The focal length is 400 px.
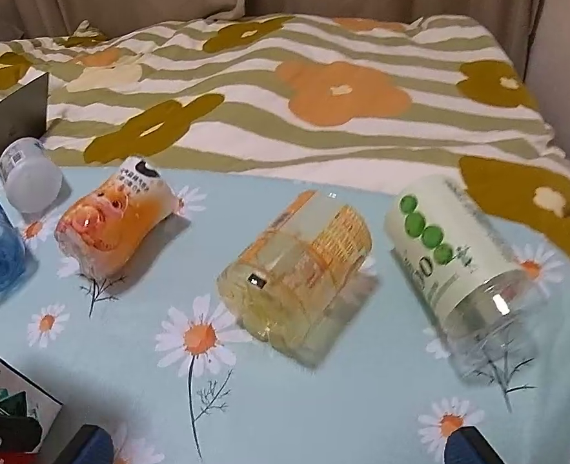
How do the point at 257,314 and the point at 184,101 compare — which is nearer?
the point at 257,314

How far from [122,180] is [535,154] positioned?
637mm

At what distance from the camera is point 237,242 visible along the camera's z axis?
0.970 feet

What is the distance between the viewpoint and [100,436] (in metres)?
0.092

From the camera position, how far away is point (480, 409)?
0.194m

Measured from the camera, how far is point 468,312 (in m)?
0.194

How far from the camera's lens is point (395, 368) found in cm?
21.8

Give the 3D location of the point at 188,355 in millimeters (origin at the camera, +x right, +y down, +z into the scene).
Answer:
(-61, 76, 234)

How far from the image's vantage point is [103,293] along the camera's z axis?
0.274 m

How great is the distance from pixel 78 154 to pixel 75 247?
2.083 feet

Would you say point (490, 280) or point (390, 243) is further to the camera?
point (390, 243)

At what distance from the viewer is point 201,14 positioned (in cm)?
131.6

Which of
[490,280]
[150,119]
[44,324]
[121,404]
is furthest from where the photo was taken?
[150,119]

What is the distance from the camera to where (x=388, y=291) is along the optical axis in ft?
0.840

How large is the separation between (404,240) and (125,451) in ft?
0.695

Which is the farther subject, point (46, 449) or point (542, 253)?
point (542, 253)

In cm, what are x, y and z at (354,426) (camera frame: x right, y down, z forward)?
(3.9, 10.5, 19.6)

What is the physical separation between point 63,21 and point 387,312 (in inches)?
75.48

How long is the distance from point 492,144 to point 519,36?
85.9cm

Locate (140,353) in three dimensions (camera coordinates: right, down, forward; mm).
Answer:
(-95, 76, 237)

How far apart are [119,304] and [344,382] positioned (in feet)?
0.550

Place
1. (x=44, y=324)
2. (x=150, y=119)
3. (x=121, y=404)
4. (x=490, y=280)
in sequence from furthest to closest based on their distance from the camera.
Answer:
(x=150, y=119) > (x=44, y=324) > (x=121, y=404) > (x=490, y=280)

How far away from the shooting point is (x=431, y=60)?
930mm
